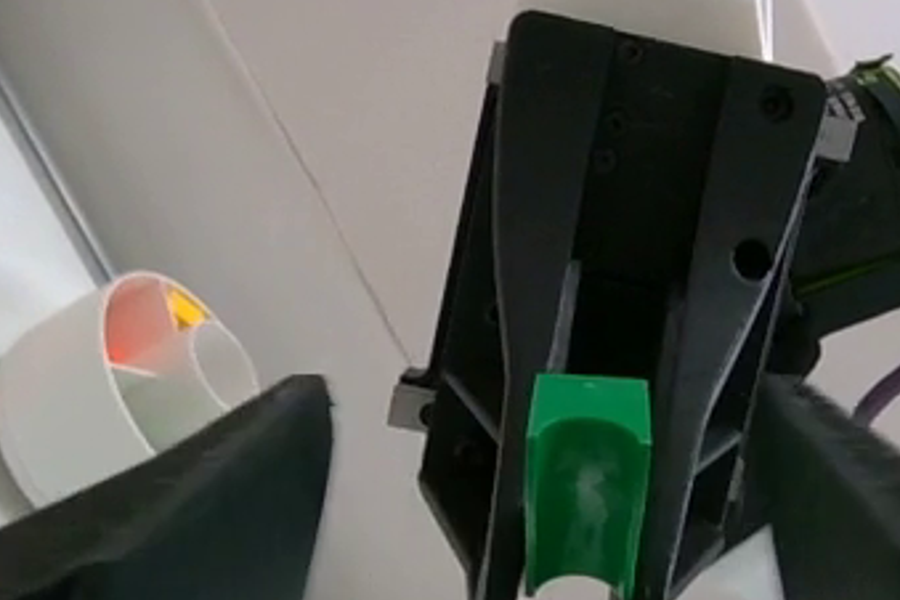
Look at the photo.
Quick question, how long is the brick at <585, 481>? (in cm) 2.9
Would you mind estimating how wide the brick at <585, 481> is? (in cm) 1.7
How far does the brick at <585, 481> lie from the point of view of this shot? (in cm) 14.3
